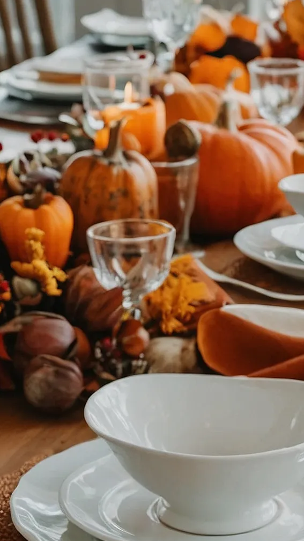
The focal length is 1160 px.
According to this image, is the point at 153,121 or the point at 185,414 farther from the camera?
the point at 153,121

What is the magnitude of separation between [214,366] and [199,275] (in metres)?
0.12

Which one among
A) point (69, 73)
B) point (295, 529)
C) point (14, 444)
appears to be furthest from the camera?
point (69, 73)

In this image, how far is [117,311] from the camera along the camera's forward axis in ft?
3.08

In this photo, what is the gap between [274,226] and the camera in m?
1.26

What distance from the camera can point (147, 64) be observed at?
4.93 feet

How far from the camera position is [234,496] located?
628 millimetres

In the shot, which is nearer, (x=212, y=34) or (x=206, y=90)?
(x=206, y=90)

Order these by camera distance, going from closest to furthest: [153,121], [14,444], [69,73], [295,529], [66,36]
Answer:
[295,529]
[14,444]
[153,121]
[69,73]
[66,36]

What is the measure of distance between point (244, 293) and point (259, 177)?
0.24 meters

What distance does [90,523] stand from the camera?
65 centimetres

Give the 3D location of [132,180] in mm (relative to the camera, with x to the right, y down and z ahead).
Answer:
(-19, -90, 1164)

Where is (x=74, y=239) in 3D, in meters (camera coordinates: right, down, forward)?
(-0.08, -0.03, 1.15)

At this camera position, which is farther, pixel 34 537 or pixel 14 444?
pixel 14 444

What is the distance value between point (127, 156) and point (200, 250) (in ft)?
0.51

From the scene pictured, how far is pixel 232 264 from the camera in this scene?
1.21 metres

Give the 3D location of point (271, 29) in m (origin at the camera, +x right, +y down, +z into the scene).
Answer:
(0.21, -0.42, 2.01)

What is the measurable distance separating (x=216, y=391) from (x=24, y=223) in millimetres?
335

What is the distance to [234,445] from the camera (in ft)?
2.34

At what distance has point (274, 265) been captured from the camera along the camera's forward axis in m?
1.14

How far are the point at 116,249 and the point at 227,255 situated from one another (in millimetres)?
354

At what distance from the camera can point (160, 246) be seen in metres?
0.93

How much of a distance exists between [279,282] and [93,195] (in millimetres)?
204
